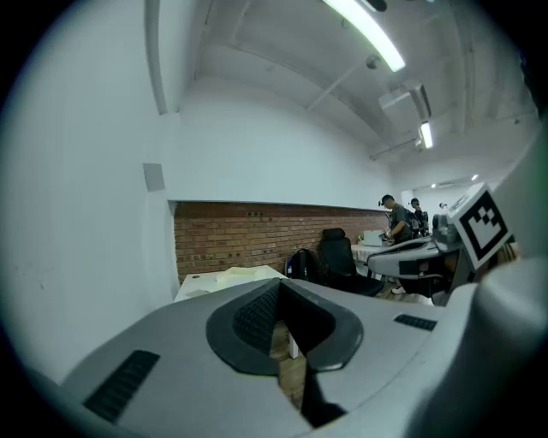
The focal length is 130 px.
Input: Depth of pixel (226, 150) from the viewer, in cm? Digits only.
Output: 113.1
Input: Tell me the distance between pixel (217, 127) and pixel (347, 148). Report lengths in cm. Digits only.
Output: 228.3
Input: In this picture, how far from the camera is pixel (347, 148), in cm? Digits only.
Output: 215.3
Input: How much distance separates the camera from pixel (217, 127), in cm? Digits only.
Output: 110.1
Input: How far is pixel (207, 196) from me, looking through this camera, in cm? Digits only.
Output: 103.4
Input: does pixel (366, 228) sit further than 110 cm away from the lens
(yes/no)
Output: Yes.
